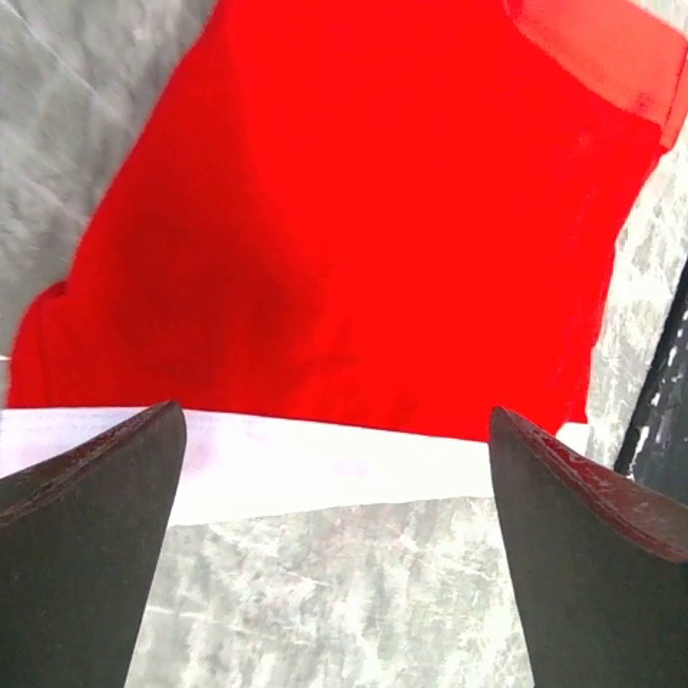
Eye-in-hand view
> Compute the distance along the gripper's forward axis from the finger tips to the red cloth near (346,257).
A) 0.12 m
B) 0.07 m
B
